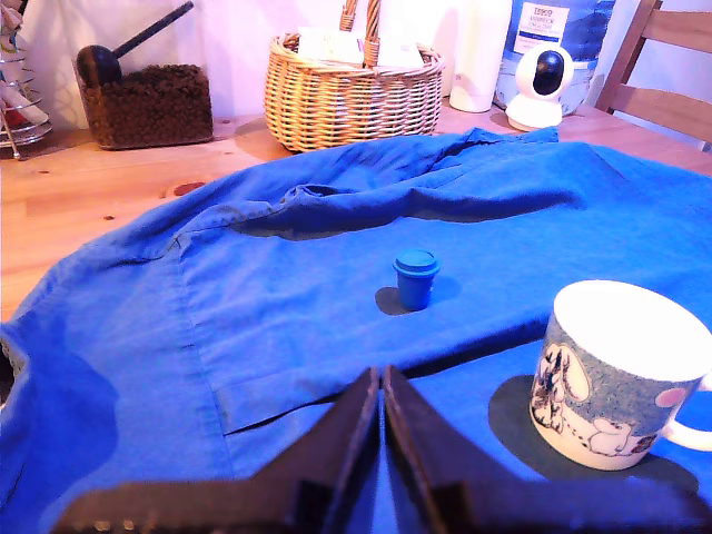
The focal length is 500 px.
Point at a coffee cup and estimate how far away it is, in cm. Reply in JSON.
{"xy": [623, 378], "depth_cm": 24.7}
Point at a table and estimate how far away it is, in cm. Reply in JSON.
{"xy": [277, 323], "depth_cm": 37.0}
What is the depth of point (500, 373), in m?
0.344
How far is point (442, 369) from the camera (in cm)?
34.2
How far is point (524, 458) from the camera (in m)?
0.290
